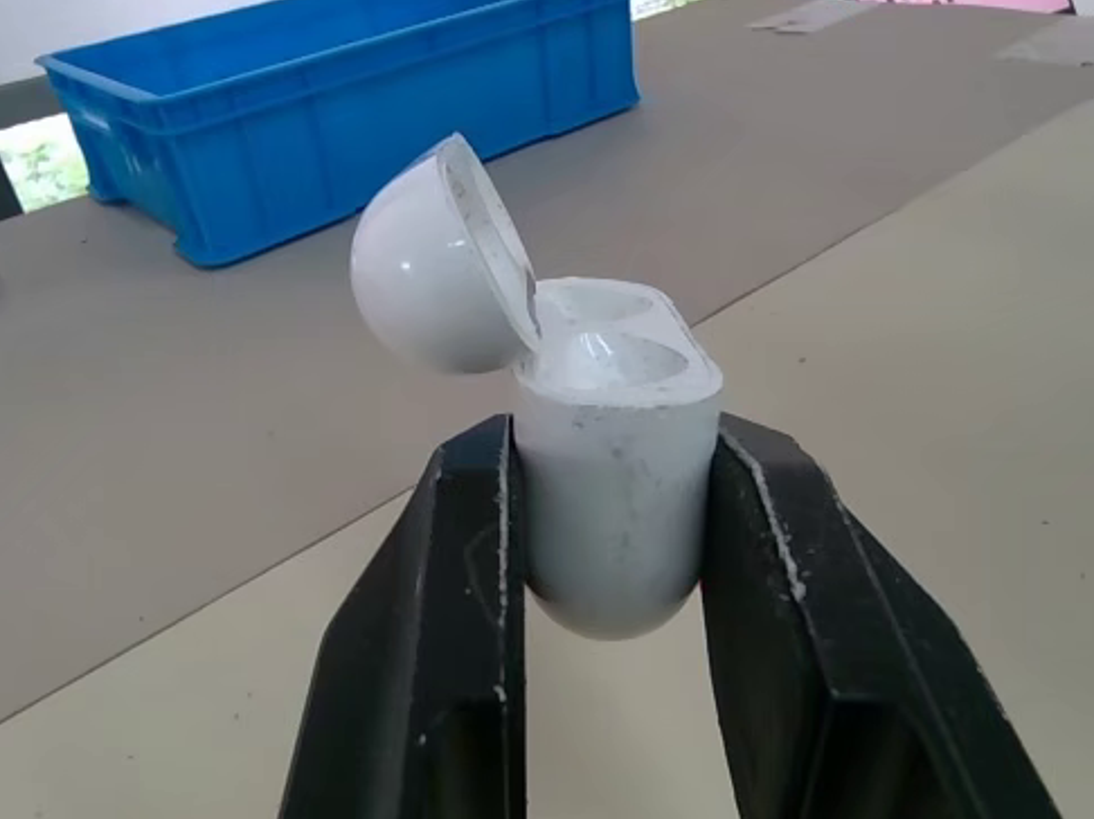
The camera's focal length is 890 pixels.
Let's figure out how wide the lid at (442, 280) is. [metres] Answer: ~0.017 metres
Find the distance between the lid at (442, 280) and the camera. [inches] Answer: ~3.0 inches
